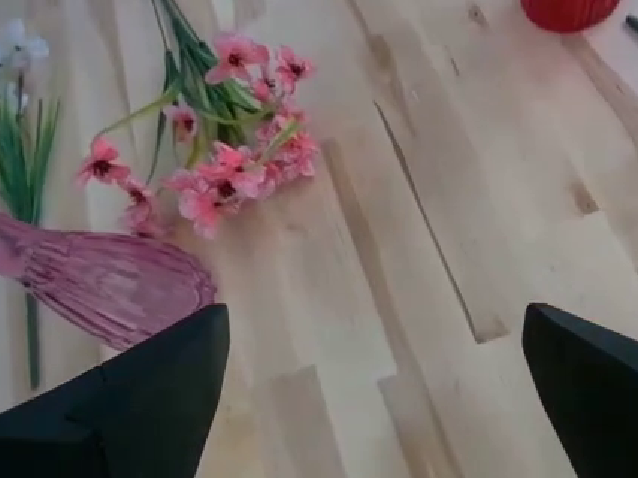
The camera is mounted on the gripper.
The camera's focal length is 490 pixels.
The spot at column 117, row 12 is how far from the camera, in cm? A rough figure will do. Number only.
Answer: 43
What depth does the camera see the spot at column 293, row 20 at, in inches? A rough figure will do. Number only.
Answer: 14
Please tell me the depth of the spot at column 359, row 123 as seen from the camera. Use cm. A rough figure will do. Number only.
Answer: 32
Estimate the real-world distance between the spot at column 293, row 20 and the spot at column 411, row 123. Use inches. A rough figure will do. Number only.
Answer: 5
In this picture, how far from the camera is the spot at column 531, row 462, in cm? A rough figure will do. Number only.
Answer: 22
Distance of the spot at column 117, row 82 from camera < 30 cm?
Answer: No.
